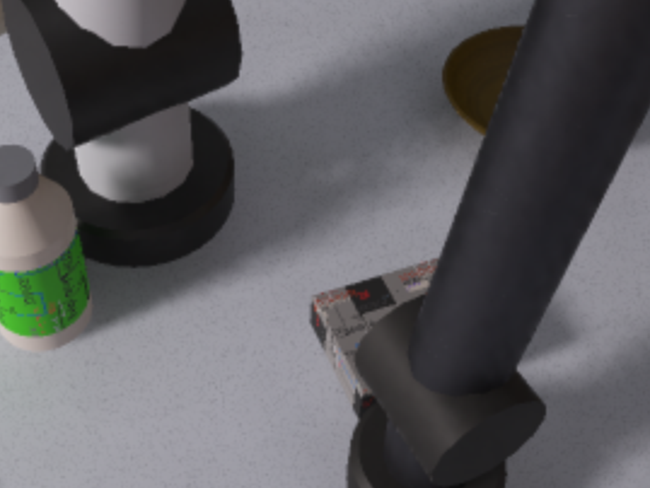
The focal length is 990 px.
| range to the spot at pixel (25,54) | 21.0 inches |
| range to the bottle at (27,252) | 19.7 inches |
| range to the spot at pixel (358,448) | 20.0 inches |
